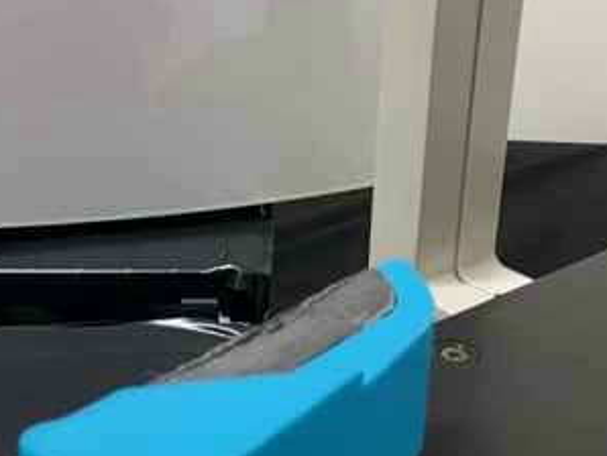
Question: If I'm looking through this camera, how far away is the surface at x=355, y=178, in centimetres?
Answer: I'd estimate 37.8 cm.

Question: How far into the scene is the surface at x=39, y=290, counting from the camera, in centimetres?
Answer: I'd estimate 33.3 cm.

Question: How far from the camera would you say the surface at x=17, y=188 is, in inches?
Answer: 13.6 in or so.

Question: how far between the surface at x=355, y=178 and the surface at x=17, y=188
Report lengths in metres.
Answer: 0.133 m

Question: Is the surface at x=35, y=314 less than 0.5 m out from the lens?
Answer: Yes

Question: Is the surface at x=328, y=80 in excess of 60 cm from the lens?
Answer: No

